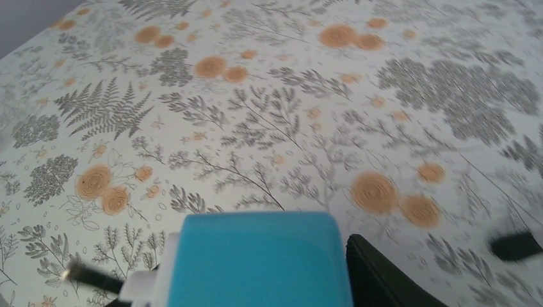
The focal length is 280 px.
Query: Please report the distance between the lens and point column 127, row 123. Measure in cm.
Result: 33.6 cm
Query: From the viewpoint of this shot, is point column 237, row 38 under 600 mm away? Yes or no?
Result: yes
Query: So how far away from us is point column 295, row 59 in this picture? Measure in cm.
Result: 34.8 cm
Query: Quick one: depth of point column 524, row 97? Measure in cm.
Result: 27.2 cm
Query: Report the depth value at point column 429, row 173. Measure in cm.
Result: 24.8 cm
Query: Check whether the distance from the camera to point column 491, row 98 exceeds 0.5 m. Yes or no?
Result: no
